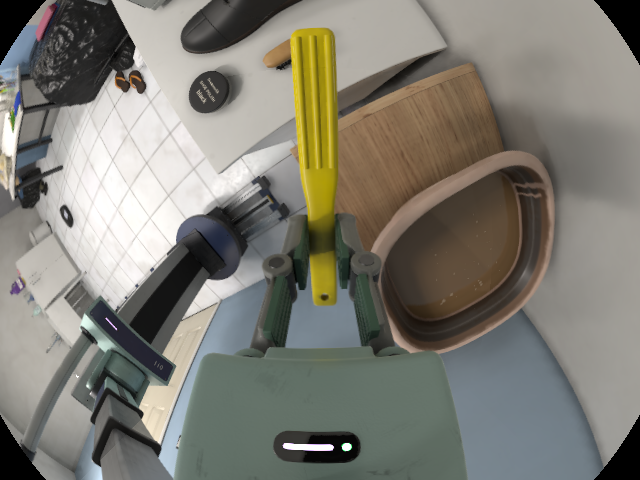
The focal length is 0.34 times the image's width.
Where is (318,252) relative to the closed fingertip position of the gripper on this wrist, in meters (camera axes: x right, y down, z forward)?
(-0.002, 0.007, 0.006)

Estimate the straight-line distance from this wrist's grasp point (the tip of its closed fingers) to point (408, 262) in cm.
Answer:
23.3

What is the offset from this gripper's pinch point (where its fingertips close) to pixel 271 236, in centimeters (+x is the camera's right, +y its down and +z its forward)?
(-31.2, -2.4, 124.7)

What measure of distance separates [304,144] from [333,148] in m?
0.015

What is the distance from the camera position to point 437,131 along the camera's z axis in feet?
0.899

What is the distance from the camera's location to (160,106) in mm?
955

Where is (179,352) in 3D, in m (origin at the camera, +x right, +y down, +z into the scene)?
(-1.131, 0.905, 1.354)

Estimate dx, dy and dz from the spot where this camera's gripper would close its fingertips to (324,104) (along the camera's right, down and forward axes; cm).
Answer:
(0.1, -6.6, -4.5)

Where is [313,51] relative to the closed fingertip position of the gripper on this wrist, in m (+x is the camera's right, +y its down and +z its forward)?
(-0.004, -0.086, -0.063)

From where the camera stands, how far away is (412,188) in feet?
1.050

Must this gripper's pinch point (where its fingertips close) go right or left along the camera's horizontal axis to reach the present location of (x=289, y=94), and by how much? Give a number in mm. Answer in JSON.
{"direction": "left", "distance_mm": 49}

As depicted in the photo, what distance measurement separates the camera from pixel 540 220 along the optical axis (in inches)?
9.07

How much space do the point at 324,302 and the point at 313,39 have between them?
0.585 feet

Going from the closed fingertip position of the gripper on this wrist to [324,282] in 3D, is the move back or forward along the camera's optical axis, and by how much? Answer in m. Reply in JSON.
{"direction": "forward", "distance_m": 0.024}

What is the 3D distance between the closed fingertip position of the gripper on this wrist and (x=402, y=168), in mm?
237

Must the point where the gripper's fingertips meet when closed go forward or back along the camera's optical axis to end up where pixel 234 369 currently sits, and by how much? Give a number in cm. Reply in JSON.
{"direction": "back", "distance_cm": 8.8}

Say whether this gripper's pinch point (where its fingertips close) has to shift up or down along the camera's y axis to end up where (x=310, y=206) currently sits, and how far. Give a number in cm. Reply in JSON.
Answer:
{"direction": "up", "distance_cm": 2.0}

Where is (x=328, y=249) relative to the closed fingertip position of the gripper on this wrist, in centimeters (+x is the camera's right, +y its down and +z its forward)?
(0.4, 0.5, 0.5)

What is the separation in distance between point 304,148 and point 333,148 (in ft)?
0.048

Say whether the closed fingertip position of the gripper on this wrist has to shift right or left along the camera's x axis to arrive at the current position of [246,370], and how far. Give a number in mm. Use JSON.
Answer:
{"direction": "left", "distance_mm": 21}
